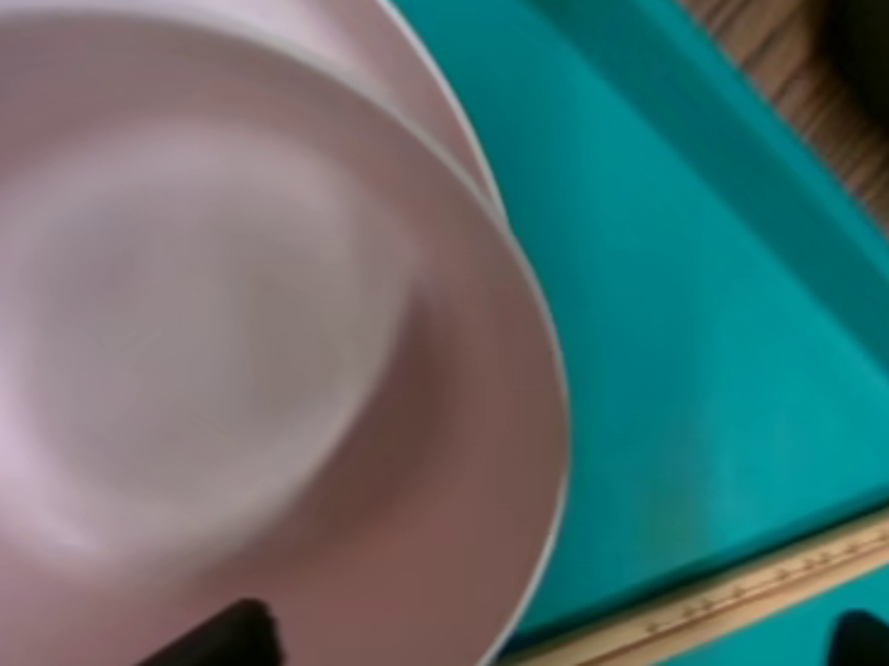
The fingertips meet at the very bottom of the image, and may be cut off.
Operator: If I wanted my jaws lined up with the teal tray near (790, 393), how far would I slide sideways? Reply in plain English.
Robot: For the teal tray: 5.4 cm to the right.
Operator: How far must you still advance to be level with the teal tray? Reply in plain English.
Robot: I'd say 8.8 cm.
